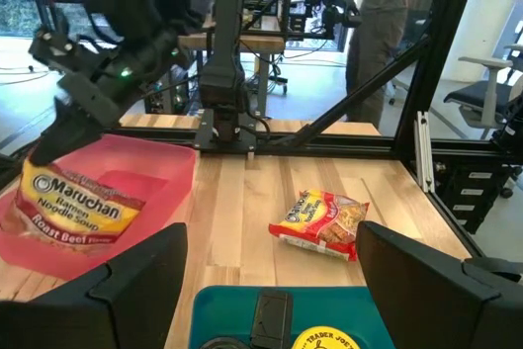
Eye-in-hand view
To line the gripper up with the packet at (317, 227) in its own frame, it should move 8.0 cm right and 14.6 cm down.
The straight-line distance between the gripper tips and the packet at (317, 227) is 32.3 cm.
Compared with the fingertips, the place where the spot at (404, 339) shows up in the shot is lower.
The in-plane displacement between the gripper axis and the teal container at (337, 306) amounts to 7.7 cm right and 16.9 cm down.
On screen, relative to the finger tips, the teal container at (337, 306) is lower.
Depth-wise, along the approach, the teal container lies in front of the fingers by 15.7 cm.
